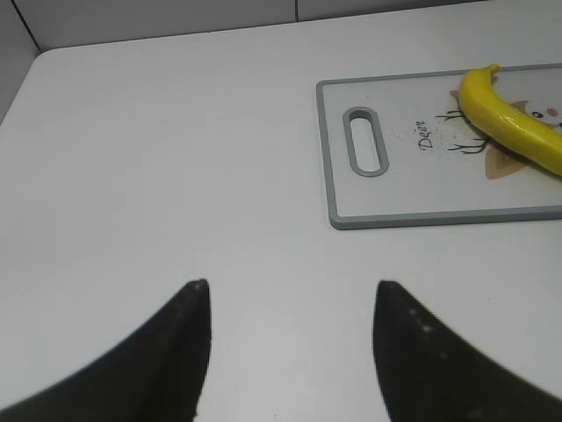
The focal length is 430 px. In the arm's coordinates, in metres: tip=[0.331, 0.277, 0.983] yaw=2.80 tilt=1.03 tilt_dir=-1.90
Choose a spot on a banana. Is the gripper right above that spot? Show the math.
Banana: at (502, 122)
Where the gripper would land: below the image
Gap right in the image ≈ 0.211 m
Gap up in the image ≈ 0.286 m
Image right, in the arm's axes = (cos(yaw), sin(yaw)) = (cos(2.80), sin(2.80)) = (-0.942, 0.335)
Image up, in the arm's axes = (-sin(yaw), cos(yaw)) = (-0.335, -0.942)
Move = gap right × image right + gap up × image up = 0.211 × (-0.942, 0.335) + 0.286 × (-0.335, -0.942) = (-0.295, -0.199) m
New position = tip + move = (0.331, 0.277) + (-0.295, -0.199) = (0.036, 0.078) m
Distance to move = √((-0.295)² + (-0.199)²) = 0.356 m
Lined up (within 0.02 m)? 0.356 ≥ 0.02, so no
